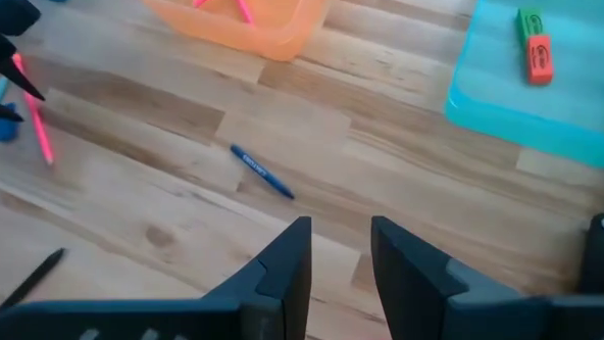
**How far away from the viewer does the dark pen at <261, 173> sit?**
35.2 cm.

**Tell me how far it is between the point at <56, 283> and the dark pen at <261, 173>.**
24.8 cm.

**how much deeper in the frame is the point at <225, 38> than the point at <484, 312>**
33.3 cm.

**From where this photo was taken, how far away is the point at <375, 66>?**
36.8 cm.

